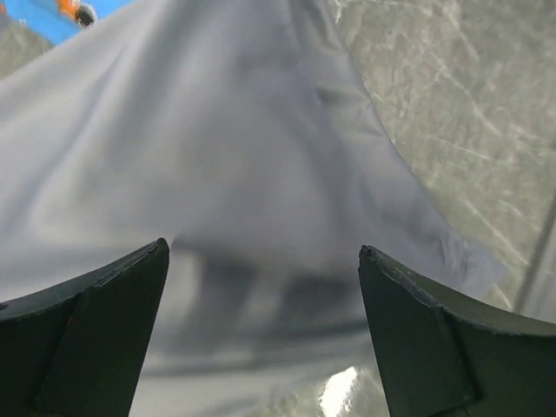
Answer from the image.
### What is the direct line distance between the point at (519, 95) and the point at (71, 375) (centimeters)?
about 50.8 cm

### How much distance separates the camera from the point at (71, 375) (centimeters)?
about 8.2 cm

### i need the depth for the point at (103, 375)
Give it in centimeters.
about 9.7 cm

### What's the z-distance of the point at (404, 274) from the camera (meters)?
about 0.107 m

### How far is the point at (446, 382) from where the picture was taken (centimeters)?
about 7.4 cm

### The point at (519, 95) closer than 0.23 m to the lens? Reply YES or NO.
NO

